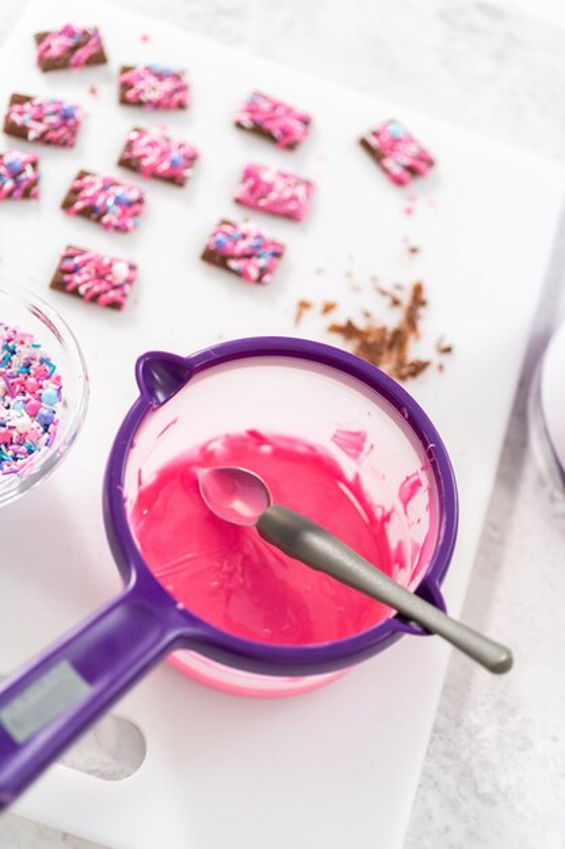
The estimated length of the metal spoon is 15.0 centimetres.
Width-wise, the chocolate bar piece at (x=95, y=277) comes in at 2.4 centimetres.
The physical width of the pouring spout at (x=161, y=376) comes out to 2.3 centimetres.
